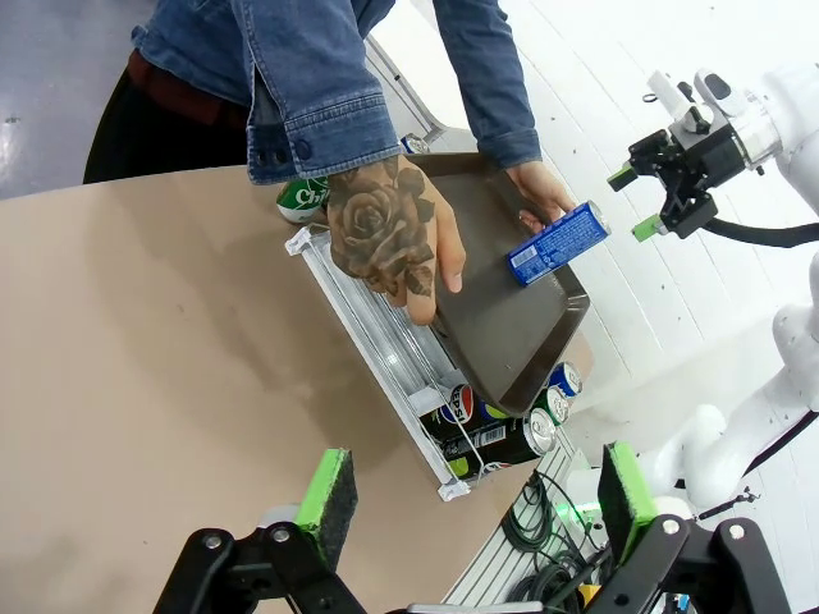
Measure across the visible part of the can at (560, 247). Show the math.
True span: about 5.1 cm
Edges: (546, 227), (569, 261)
Apparent span = sqrt((569 - 546)^2 + (261 - 227)^2) = 41 px
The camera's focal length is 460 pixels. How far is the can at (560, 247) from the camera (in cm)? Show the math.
Distance from the camera = focal length * true span / apparent span = 460 * 5.1 / 41 = 57.2 cm
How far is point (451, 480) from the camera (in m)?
0.554
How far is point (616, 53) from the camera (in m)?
1.421
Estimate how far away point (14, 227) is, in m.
0.317
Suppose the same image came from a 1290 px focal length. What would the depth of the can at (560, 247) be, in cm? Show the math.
Distance from the camera = focal length * true span / apparent span = 1290 * 5.1 / 41 = 160.5 cm
